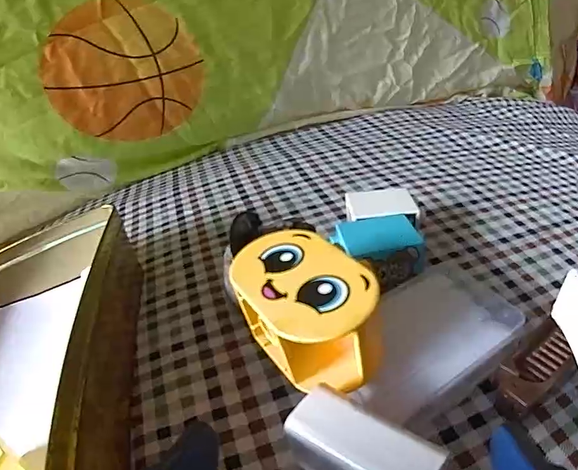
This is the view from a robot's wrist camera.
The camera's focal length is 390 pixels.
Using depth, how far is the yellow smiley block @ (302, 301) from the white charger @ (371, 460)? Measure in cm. around 5.2 cm
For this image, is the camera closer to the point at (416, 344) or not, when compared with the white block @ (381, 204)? yep
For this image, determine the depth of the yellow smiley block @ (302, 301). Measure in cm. around 11.9 cm
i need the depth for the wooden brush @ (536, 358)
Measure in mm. around 129 mm
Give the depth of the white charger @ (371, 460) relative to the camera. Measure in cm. around 8.9 cm
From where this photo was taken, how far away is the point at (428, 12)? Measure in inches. around 16.3 in
